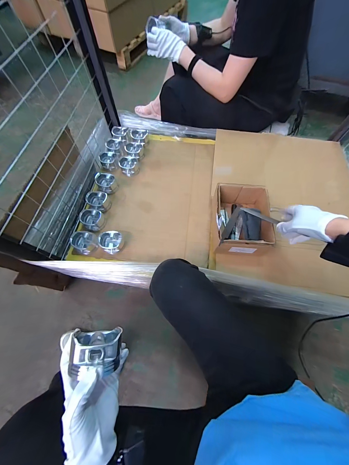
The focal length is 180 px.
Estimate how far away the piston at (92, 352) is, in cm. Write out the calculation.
Edges: (69, 352), (120, 352)
Actual size ≈ 8.1 cm
Size in the image = 120 - 69 = 51 px
Depth = focal length · actual size / size in the image = 180 · 8.1 / 51 = 28.6 cm
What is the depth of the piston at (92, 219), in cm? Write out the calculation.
Edges: (79, 220), (105, 220)
Actual size ≈ 9.6 cm
Size in the image = 105 - 79 = 26 px
Depth = focal length · actual size / size in the image = 180 · 9.6 / 26 = 66.5 cm
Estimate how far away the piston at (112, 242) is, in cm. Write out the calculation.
Edges: (97, 242), (124, 242)
Actual size ≈ 9.0 cm
Size in the image = 124 - 97 = 27 px
Depth = focal length · actual size / size in the image = 180 · 9.0 / 27 = 60.0 cm
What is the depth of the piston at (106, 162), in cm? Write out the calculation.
Edges: (108, 151), (108, 171)
Actual size ≈ 8.4 cm
Size in the image = 171 - 151 = 20 px
Depth = focal length · actual size / size in the image = 180 · 8.4 / 20 = 75.6 cm
